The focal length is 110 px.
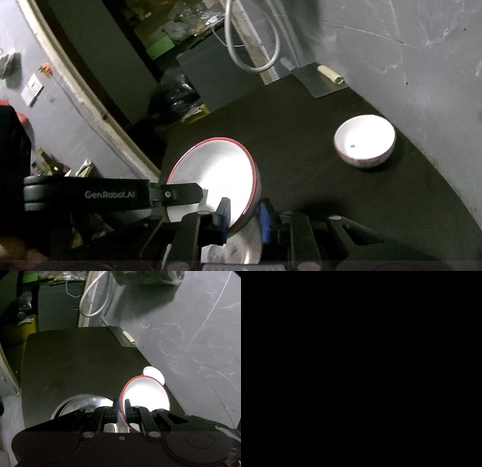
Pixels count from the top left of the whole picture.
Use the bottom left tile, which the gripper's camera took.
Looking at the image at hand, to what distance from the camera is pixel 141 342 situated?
486mm

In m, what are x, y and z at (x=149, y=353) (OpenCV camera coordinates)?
(0.116, -0.090, 0.462)

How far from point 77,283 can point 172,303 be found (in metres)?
0.899

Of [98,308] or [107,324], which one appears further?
[98,308]

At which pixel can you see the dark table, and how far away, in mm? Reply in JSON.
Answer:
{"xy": [72, 364], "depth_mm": 333}

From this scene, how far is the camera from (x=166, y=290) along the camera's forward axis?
0.306 m

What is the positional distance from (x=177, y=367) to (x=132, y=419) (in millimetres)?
331

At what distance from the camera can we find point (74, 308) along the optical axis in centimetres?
88.0

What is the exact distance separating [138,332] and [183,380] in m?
0.293

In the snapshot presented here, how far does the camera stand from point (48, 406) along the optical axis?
0.229 meters

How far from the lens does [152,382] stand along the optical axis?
18.2cm

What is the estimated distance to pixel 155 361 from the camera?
0.445m

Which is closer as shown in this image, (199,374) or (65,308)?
(199,374)

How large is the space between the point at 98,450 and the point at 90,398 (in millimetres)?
216

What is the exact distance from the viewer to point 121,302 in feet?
1.728

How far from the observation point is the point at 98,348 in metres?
0.422

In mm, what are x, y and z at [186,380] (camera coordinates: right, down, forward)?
(224, 22, 344)

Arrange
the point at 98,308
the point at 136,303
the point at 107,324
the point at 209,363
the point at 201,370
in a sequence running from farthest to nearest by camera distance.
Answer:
the point at 98,308
the point at 107,324
the point at 136,303
the point at 201,370
the point at 209,363

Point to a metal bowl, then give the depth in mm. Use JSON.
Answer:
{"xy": [84, 405], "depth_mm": 244}
